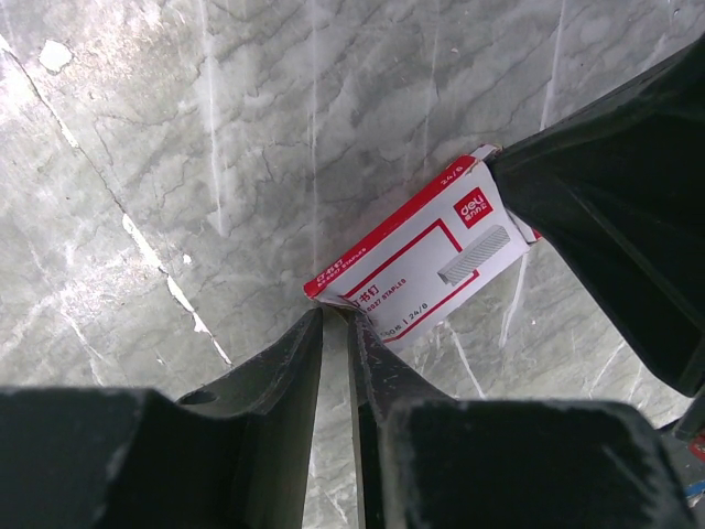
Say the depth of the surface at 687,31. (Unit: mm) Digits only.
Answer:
138
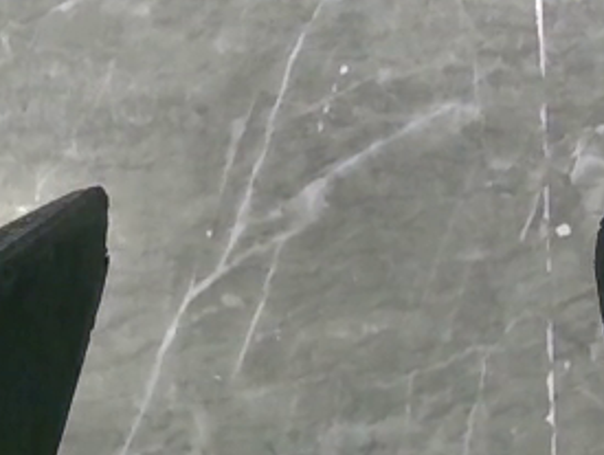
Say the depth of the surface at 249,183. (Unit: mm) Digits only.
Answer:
373
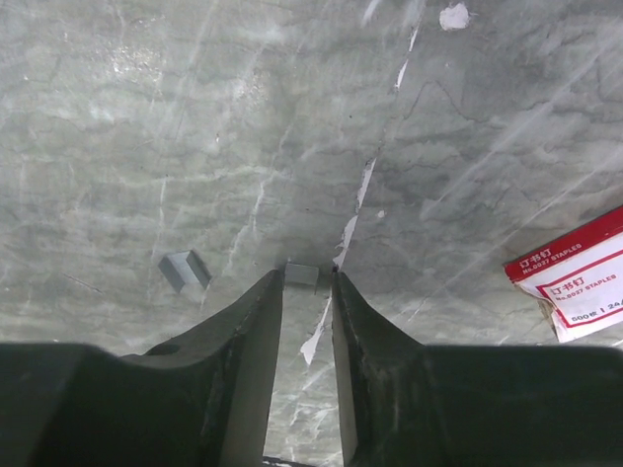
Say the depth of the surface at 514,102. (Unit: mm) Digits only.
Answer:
106
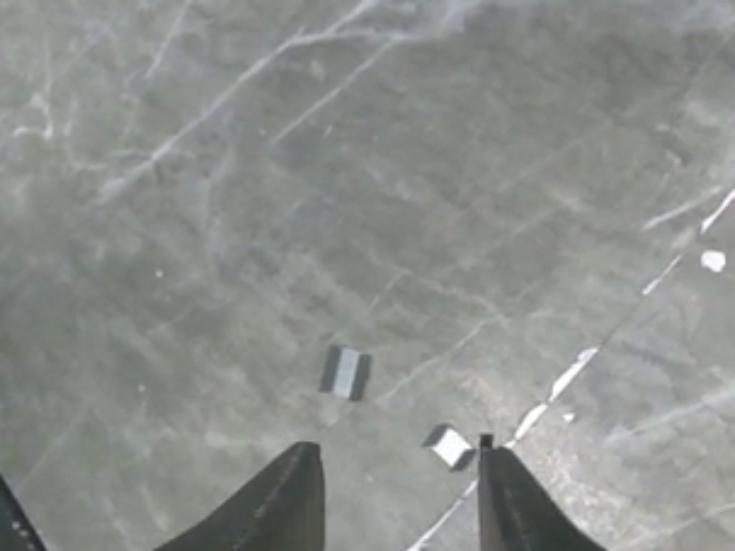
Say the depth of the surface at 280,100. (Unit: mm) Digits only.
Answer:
355
